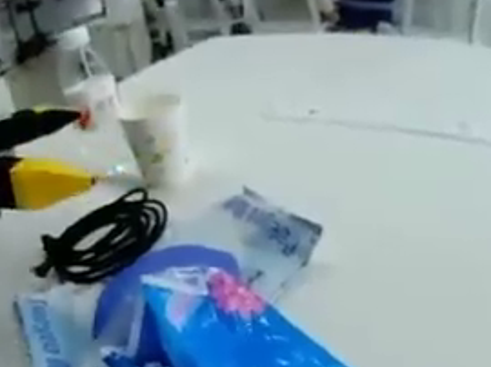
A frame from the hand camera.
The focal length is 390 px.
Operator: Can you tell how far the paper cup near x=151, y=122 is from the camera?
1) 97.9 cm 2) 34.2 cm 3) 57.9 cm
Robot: 2
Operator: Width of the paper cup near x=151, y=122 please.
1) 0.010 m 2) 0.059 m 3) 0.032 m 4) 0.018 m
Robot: 2
